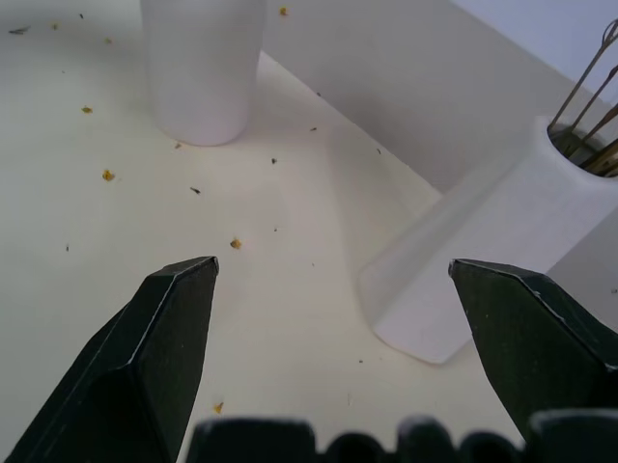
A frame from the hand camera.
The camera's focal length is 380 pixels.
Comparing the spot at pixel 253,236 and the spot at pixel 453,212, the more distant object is the spot at pixel 253,236.
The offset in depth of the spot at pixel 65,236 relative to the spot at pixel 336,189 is -10.0 centimetres.
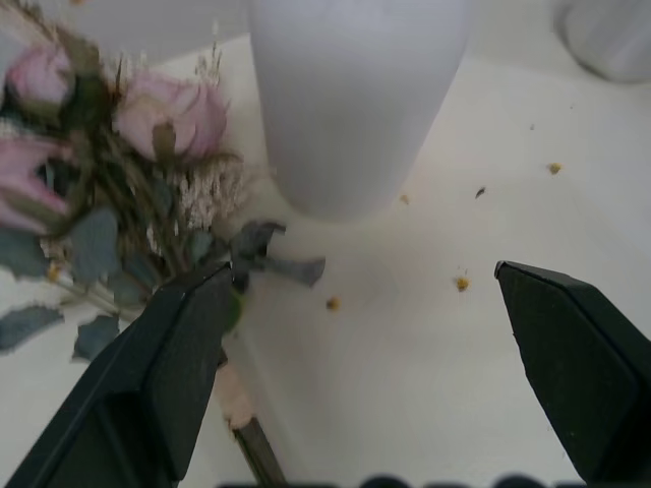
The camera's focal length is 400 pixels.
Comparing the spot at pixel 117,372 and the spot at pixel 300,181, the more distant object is the spot at pixel 300,181.
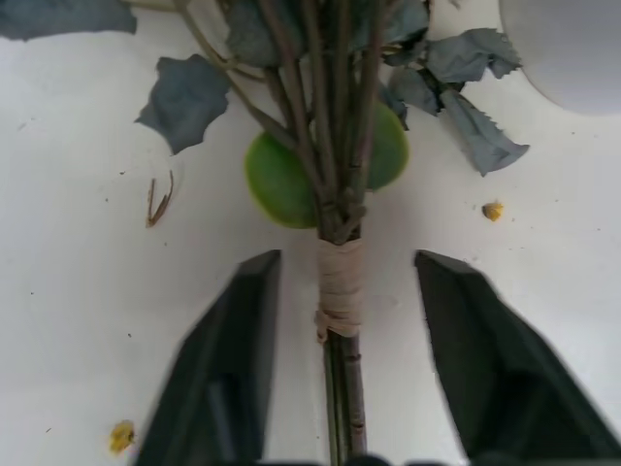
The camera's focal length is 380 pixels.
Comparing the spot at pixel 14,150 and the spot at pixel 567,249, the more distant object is the spot at pixel 567,249.
